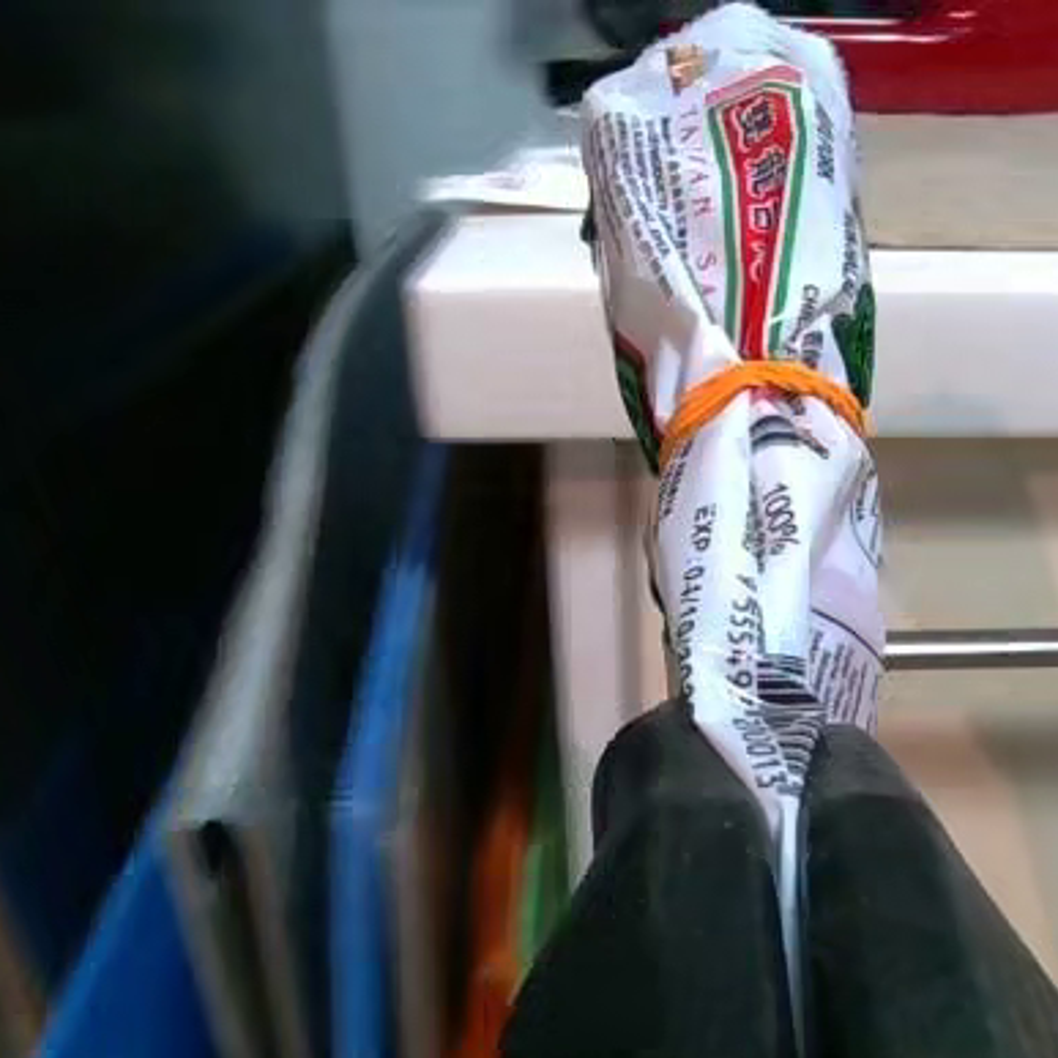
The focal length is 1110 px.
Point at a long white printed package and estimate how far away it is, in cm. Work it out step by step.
Pixel: (723, 162)
Edge pixels: (652, 516), (875, 491)
Apparent span = √((875 - 652)² + (516 - 491)²) = 224 px
Physical span ≈ 2.6 cm
Distance from the camera = focal length · physical span / apparent span = 1110 · 2.6 / 224 = 12.9 cm
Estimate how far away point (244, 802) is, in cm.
21.6
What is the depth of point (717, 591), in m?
0.103
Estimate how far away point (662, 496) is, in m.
0.118
